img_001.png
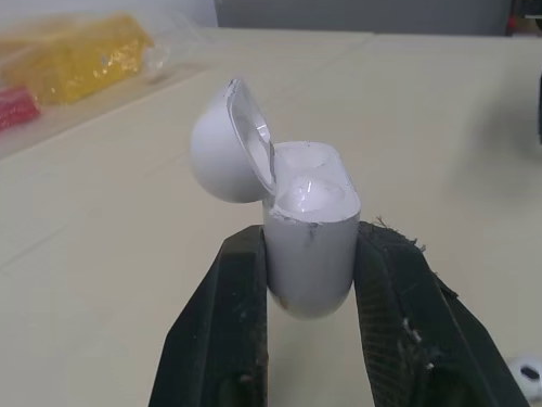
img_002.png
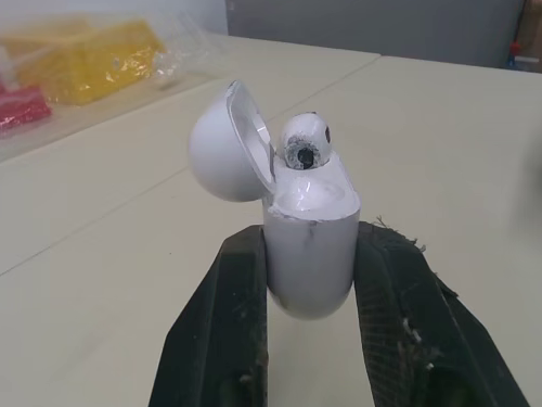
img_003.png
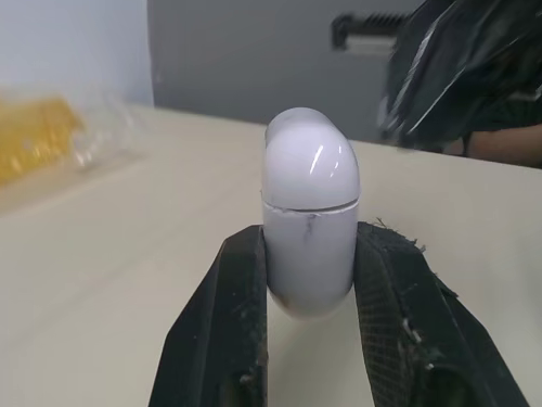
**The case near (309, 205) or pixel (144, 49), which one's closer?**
The case near (309, 205)

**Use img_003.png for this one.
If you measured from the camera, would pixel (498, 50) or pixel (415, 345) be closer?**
Pixel (415, 345)

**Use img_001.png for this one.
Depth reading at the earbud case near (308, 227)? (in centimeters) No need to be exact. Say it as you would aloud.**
Eight centimetres

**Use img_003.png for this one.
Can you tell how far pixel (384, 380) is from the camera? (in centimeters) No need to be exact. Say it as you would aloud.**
Seven centimetres

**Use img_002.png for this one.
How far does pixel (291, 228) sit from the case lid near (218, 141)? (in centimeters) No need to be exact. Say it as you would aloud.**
Two centimetres

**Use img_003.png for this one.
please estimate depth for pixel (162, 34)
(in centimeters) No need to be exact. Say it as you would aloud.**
Eighty centimetres

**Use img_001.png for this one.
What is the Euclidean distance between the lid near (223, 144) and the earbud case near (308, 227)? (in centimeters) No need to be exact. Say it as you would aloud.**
Two centimetres

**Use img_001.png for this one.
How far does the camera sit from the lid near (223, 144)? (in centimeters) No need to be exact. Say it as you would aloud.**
Eight centimetres

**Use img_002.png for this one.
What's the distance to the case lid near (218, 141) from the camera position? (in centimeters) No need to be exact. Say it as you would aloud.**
Eight centimetres

